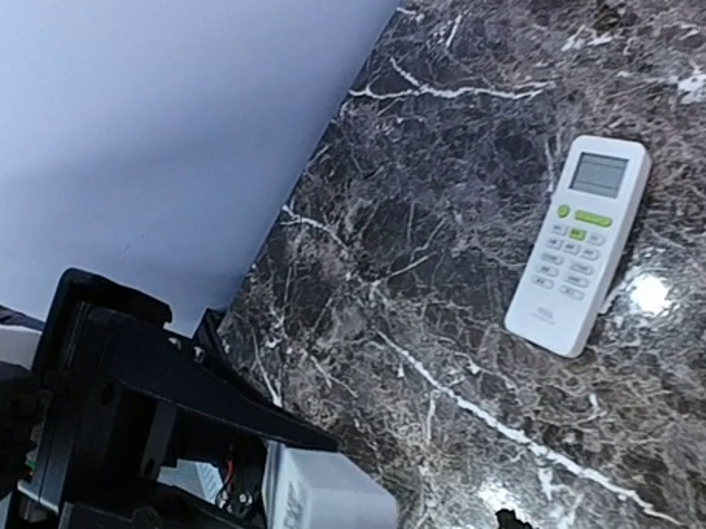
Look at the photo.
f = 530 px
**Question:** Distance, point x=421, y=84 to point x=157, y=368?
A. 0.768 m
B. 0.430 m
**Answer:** B

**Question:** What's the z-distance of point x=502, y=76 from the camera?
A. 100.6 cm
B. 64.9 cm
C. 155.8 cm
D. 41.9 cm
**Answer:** D

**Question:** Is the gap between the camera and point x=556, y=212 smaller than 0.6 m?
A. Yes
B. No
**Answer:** A

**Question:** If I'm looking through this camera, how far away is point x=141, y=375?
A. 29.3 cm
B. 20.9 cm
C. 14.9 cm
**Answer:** C

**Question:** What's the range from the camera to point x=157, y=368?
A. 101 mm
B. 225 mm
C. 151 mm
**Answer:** C

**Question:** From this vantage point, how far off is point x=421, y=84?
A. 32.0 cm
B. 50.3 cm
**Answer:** B

